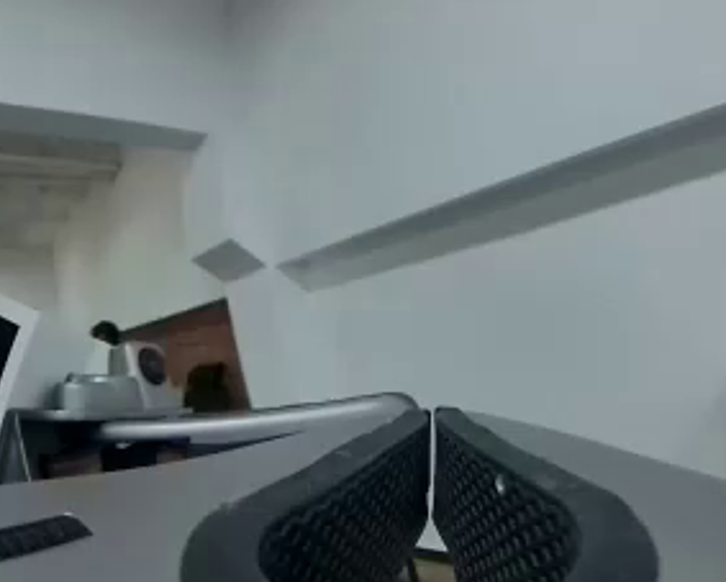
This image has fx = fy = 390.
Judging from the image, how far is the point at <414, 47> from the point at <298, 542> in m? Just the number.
1.146

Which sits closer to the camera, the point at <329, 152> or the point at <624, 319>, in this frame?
point at <624, 319>

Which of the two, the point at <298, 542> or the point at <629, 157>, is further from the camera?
point at <629, 157>

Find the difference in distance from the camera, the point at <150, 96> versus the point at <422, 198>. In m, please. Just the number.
0.168

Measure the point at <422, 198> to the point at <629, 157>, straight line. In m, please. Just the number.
0.553

